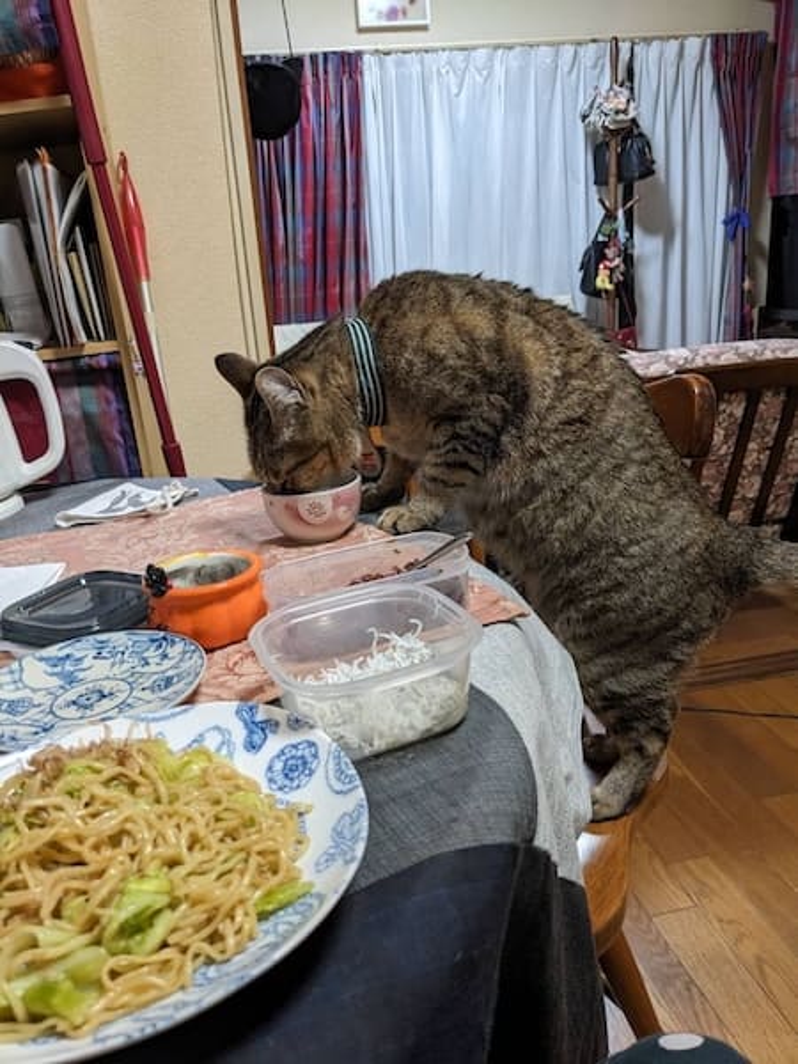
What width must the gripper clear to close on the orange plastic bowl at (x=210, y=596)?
approximately 9.2 cm
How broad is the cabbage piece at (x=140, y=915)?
approximately 3.3 cm
